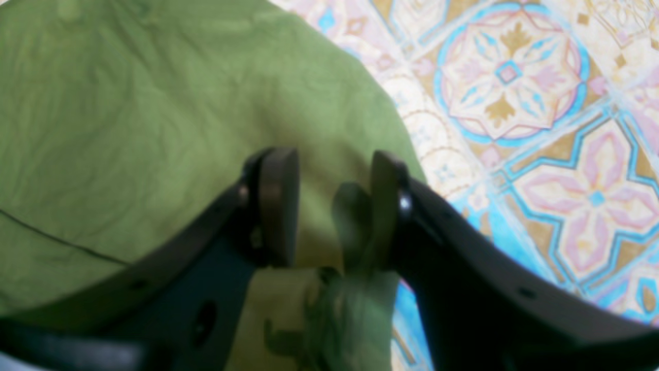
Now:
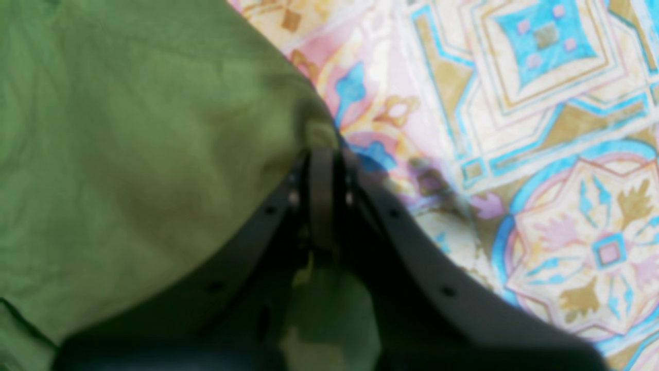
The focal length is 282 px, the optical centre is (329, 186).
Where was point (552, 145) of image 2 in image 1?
[450, 20]
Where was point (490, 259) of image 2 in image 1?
[434, 99]
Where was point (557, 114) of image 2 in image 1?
[448, 3]
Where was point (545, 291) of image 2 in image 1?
[474, 111]
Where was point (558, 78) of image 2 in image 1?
out of view
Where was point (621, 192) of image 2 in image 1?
[501, 35]
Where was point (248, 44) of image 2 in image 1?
[263, 9]
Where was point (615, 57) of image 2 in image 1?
out of view
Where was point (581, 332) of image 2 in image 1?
[508, 132]
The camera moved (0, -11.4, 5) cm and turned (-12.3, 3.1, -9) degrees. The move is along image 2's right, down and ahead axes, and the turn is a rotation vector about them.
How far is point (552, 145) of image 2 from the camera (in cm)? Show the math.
In image 1: (450, 20)
Lens distortion: small
With the camera's turn undone = (450, 20) rotated by (12.3, -3.1, 9) degrees = (483, -44)
Disparity in y = -44 - 145 = -189 px
Pixels from centre = -44 - 186 = -230 px
Depth = (focal length * move down - pixels from centre * move ahead) / disparity = (282 * (-11.4) - (-230) * 5) / (-189) = (-3214.8 - (-1150)) / (-189) = -2064.8 / (-189) = 10.9 cm
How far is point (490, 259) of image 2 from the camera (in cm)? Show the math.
In image 1: (434, 99)
Lens distortion: small
With the camera's turn undone = (434, 99) rotated by (12.3, -3.1, 9) degrees = (443, 48)
Disparity in y = 48 - 259 = -211 px
Pixels from centre = 48 - 186 = -138 px
Depth = (focal length * move down - pixels from centre * move ahead) / disparity = (282 * (-11.4) - (-138) * 5) / (-211) = (-3214.8 - (-690)) / (-211) = -2524.8 / (-211) = 12.0 cm
